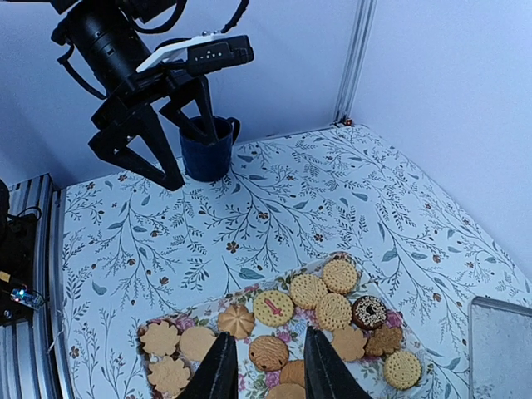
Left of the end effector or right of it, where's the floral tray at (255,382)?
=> Left
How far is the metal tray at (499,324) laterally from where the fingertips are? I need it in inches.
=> Right 13.9 in
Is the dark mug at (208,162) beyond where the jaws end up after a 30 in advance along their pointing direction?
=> Nope
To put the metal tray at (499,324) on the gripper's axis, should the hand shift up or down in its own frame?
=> Down
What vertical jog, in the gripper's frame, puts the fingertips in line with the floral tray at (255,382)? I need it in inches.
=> Down 7.6 in
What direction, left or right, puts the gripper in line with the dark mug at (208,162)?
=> Left
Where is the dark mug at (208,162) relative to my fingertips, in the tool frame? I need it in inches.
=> Left 3.7 in, down 2.0 in, forward 14.4 in
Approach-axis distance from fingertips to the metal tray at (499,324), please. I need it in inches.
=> Approx. 4.9 in
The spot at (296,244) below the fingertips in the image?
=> Nope
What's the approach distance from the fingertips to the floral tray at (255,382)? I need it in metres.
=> Approx. 0.084 m
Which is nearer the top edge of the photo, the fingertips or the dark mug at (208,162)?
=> The dark mug at (208,162)
